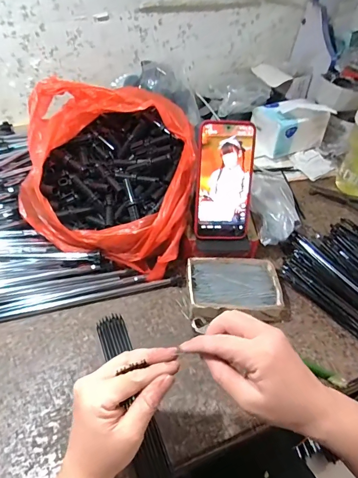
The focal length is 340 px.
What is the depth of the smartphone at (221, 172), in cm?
48.4
